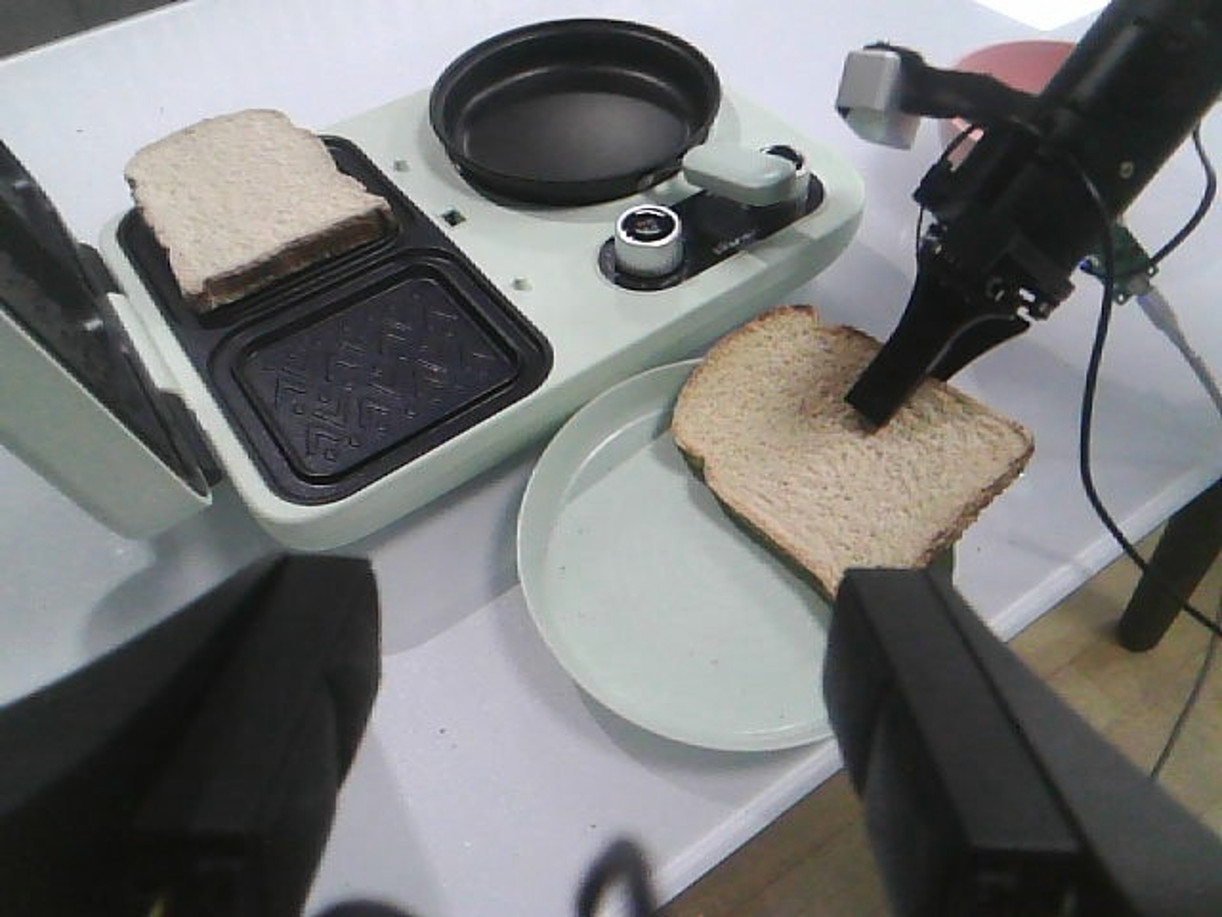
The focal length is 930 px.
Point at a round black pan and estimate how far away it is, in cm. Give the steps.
Pixel: (566, 113)
Edge pixels: (430, 112), (715, 112)
Span in the image = 715 − 430 = 285 px
Real span ≈ 16.1 cm
Depth = focal length × real span ÷ span in the image = 930 × 16.1 ÷ 285 = 52.5 cm
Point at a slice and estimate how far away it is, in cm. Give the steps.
Pixel: (842, 495)
Edge pixels: (721, 340), (957, 537)
Span in the image = √((957 − 721)² + (537 − 340)²) = 307 px
Real span ≈ 14.2 cm
Depth = focal length × real span ÷ span in the image = 930 × 14.2 ÷ 307 = 43.0 cm
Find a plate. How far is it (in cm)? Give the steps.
Pixel: (680, 625)
Edge pixels: (574, 415), (754, 750)
Span in the image = √((754 − 574)² + (750 − 415)²) = 380 px
Real span ≈ 16.8 cm
Depth = focal length × real span ÷ span in the image = 930 × 16.8 ÷ 380 = 41.1 cm
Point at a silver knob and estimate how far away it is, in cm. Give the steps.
Pixel: (646, 230)
Edge pixels: (648, 205), (648, 276)
Span in the image = 276 − 205 = 71 px
Real span ≈ 3.6 cm
Depth = focal length × real span ÷ span in the image = 930 × 3.6 ÷ 71 = 47.2 cm
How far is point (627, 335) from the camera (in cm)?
43.4
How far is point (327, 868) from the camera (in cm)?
35.0
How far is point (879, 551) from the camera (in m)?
0.387
